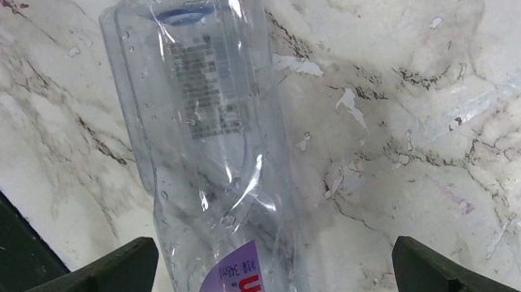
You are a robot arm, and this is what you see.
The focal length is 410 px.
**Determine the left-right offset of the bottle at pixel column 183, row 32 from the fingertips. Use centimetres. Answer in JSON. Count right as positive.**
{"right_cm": -3.1}

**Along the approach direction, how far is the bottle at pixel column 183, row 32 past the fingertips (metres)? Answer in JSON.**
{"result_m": 0.056}

